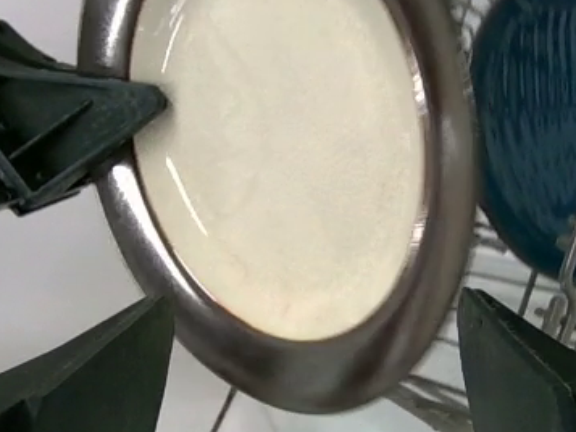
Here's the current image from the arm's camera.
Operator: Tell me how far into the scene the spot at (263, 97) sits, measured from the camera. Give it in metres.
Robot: ~0.253 metres.
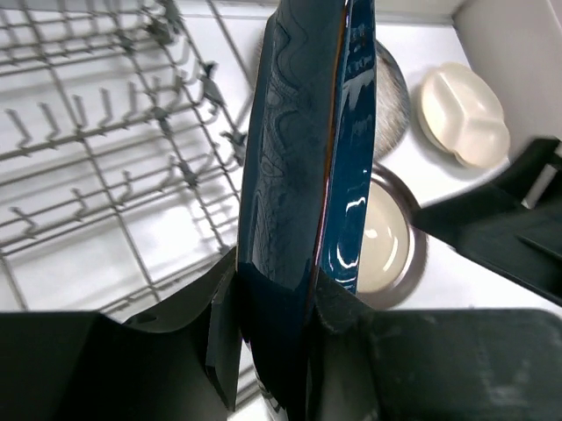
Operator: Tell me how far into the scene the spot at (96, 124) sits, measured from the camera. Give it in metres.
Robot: ~0.403 metres.
